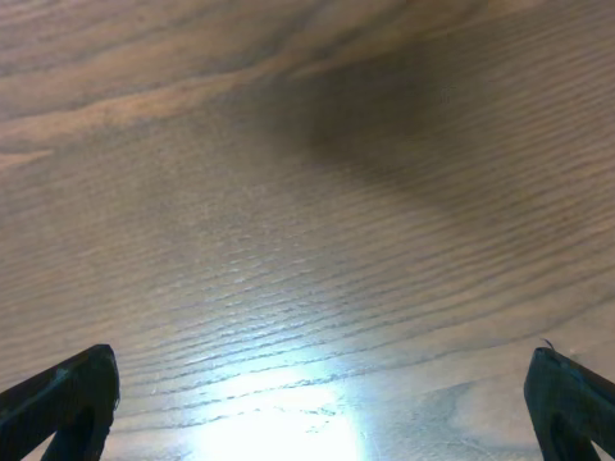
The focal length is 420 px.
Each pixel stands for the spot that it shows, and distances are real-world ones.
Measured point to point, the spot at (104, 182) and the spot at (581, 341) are 27.0 centimeters apart.
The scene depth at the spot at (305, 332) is 22.3 centimeters.
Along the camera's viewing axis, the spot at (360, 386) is 22.1 centimeters out.
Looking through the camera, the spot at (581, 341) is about 21.0 centimeters away.
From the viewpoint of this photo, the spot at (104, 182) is 23.4 centimeters away.
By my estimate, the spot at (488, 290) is 21.4 centimeters from the camera.
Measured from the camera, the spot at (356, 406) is 22.1 centimeters away.
